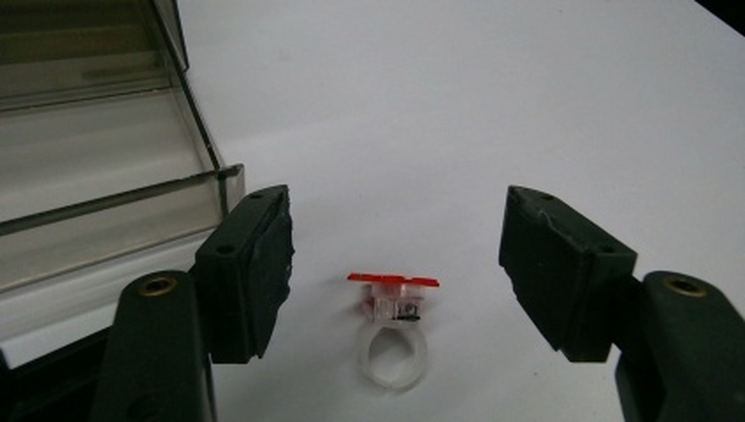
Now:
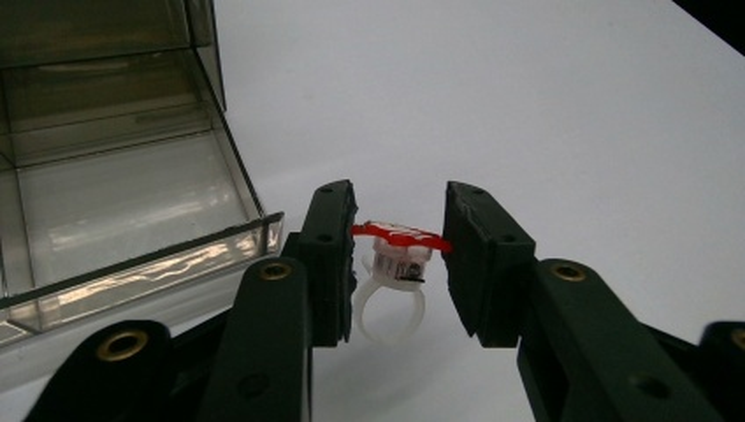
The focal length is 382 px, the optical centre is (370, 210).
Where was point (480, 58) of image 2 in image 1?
[473, 29]
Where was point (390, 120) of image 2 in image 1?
[375, 85]
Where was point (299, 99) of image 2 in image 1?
[273, 60]
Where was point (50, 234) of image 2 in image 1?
out of view
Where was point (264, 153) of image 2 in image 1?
[230, 114]
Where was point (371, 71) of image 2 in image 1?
[354, 36]
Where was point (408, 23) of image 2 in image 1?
out of view
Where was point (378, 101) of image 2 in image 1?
[362, 65]
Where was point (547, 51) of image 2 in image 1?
[544, 25]
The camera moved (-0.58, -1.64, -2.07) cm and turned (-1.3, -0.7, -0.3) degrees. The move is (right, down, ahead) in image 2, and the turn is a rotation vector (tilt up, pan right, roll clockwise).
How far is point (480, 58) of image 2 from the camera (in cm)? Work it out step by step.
Match in image 1: (473, 29)
Lens distortion: small
Without the rotation = (473, 29) rotated by (1.3, 0.7, 0.3) degrees = (480, 18)
Parallax in y = 18 - 58 = -40 px
Pixels from centre = 18 - 210 = -192 px
Depth = (focal length * move down - pixels from centre * move ahead) / parallax = (382 * (-1.64) - (-192) * (-2.07)) / (-40) = (-626.48 - 397.44) / (-40) = -1023.92 / (-40) = 25.6 cm
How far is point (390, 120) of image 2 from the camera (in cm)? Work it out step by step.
Match in image 1: (375, 85)
Lens distortion: small
Without the rotation = (375, 85) rotated by (1.3, 0.7, 0.3) degrees = (380, 75)
Parallax in y = 75 - 120 = -45 px
Pixels from centre = 75 - 210 = -135 px
Depth = (focal length * move down - pixels from centre * move ahead) / parallax = (382 * (-1.64) - (-135) * (-2.07)) / (-45) = (-626.48 - 279.45) / (-45) = -905.93 / (-45) = 20.1 cm
